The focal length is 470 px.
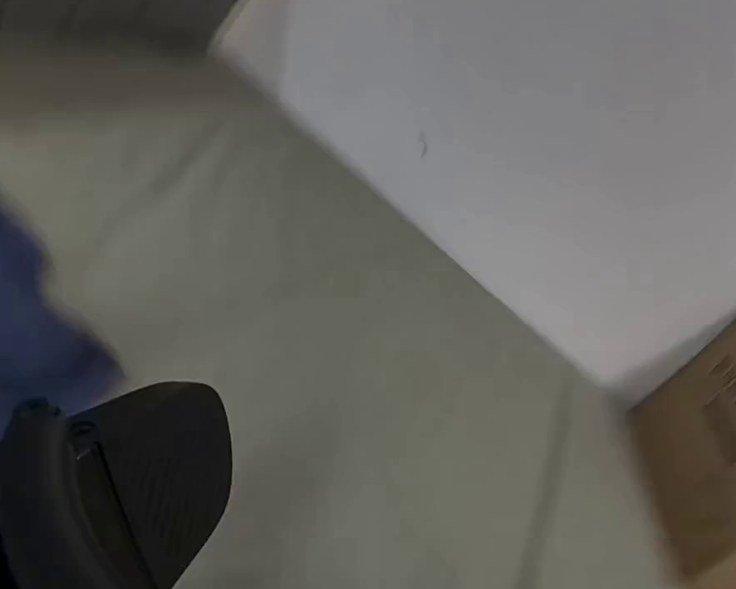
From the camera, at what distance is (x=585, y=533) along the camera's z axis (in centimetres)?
69.7

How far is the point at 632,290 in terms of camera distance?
3.460ft

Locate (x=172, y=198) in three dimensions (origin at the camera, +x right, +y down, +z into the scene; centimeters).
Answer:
(-25.4, -10.8, 58.0)

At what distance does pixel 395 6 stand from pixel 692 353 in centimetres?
118.2

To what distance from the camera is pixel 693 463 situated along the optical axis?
33.50 inches

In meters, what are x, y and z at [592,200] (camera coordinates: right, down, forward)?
(0.513, -0.204, 0.989)

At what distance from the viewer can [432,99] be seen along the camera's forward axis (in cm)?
99.7

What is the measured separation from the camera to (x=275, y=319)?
590mm

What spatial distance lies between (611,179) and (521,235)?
25.0 centimetres

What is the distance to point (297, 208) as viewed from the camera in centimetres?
78.5

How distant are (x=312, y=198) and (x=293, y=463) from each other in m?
0.502

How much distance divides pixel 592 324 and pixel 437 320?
0.502 metres

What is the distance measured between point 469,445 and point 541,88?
0.749 m

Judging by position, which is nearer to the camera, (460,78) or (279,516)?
(279,516)

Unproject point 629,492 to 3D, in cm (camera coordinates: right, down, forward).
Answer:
(53.0, 47.4, 90.3)

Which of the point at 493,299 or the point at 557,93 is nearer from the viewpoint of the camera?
the point at 557,93

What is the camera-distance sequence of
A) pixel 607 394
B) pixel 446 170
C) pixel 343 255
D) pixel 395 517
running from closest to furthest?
pixel 395 517 → pixel 343 255 → pixel 446 170 → pixel 607 394

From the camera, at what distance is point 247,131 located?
82.5 cm

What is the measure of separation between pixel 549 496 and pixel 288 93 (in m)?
1.006

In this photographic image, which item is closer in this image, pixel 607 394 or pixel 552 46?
pixel 552 46

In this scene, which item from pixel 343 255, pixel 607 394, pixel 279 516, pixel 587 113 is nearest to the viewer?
pixel 279 516

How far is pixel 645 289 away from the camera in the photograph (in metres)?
1.044

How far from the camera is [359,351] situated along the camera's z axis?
0.663m
